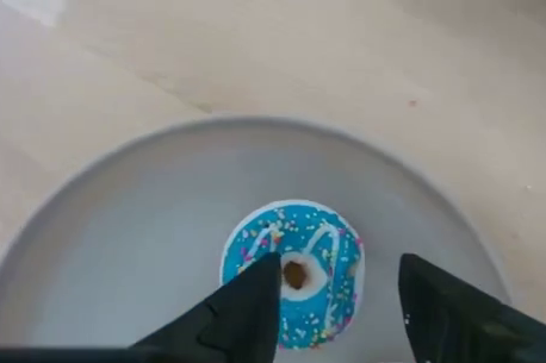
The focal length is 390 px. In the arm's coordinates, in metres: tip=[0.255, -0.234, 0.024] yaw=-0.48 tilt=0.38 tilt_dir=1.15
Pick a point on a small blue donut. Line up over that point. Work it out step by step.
Small blue donut: pixel (296, 227)
Going straight down, the gripper lands at: (339, 271)
Error right in the image ~ -0.013 m
Error up in the image ~ 0.015 m
Image right, in the arm's axes = (cos(yaw), sin(yaw)) = (cos(-0.48), sin(-0.48)) = (0.887, -0.462)
Image up, in the arm's axes = (-sin(yaw), cos(yaw)) = (0.462, 0.887)
Move = error right * image right + error up * image up = -0.013 * (0.887, -0.462) + 0.015 * (0.462, 0.887) = (-0.005, 0.019) m
Target = tip + move = (0.255, -0.234) + (-0.005, 0.019) = (0.250, -0.215) m
Length of the move = sqrt((-0.005)**2 + 0.019**2) = 0.01965 m
Lined up before moving (within 0.02 m)? 0.01965 < 0.02, so yes
